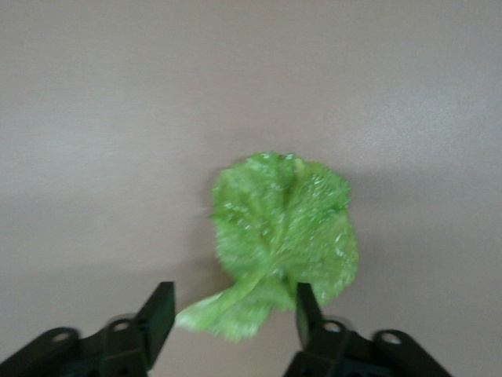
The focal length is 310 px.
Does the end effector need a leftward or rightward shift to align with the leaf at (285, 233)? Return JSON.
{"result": "right"}

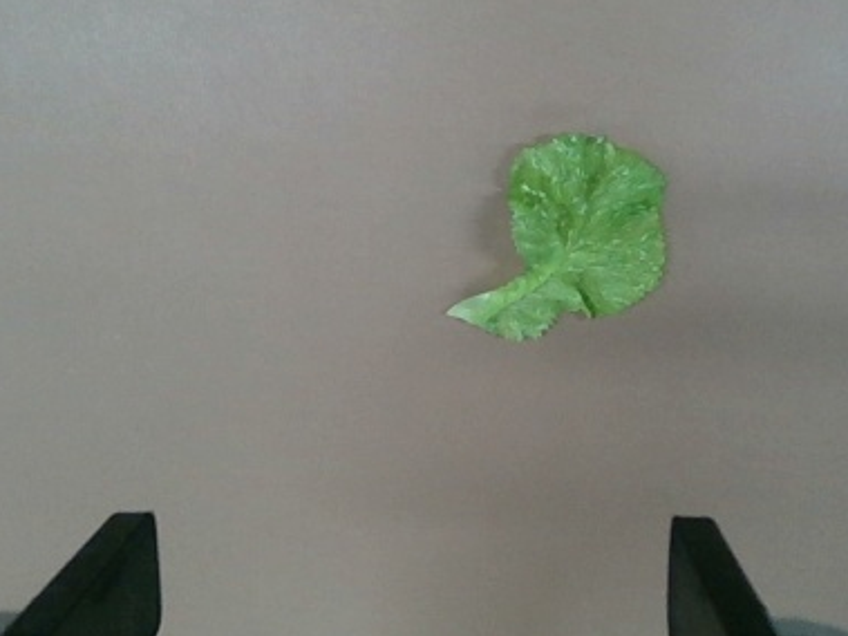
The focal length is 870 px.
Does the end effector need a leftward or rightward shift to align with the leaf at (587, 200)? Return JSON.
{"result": "right"}

